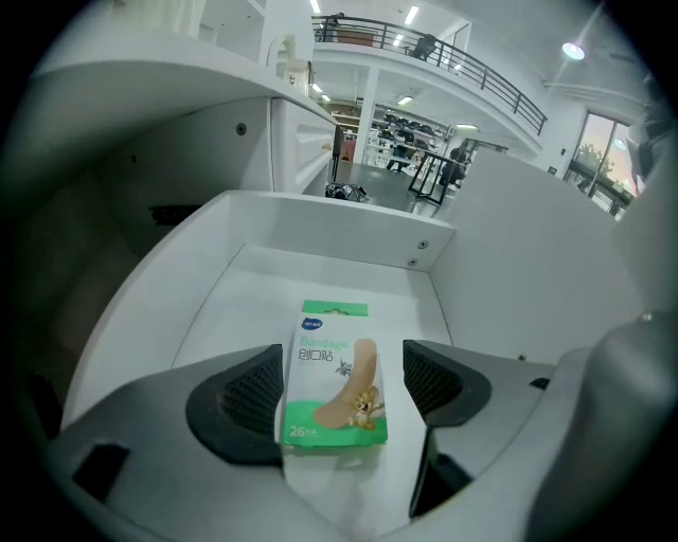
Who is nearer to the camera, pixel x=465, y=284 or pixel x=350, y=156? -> pixel x=465, y=284
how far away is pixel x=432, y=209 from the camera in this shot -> around 88.2 inches
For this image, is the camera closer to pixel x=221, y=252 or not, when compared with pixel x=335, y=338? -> no
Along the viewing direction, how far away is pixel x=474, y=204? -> around 5.7 inches
